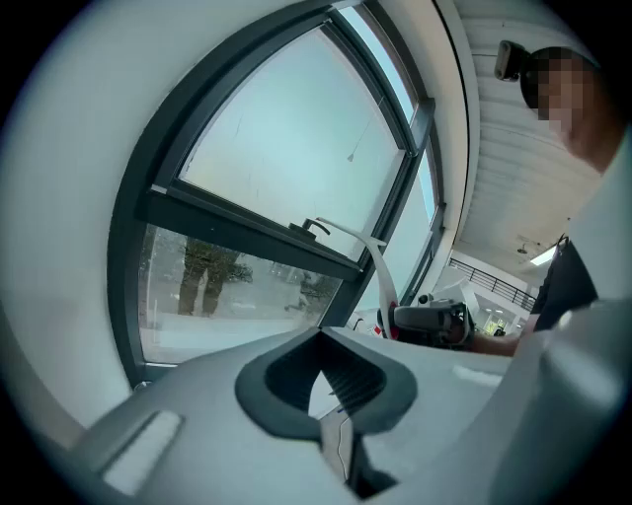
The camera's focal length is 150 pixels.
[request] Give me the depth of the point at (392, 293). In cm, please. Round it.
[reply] roughly 16 centimetres
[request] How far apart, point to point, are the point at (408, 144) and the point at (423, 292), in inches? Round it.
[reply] roughly 107 inches
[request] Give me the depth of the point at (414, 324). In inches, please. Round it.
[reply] roughly 5 inches
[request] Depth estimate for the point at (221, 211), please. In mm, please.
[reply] roughly 289 millimetres
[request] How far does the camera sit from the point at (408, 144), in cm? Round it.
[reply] roughly 63 centimetres
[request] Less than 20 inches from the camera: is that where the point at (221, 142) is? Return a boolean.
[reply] true
